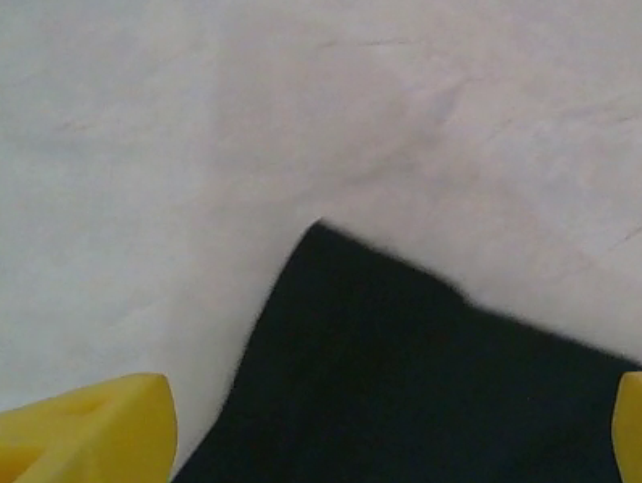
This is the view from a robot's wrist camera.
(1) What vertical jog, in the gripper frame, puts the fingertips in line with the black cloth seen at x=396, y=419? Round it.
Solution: Target offset 0.04 m down.
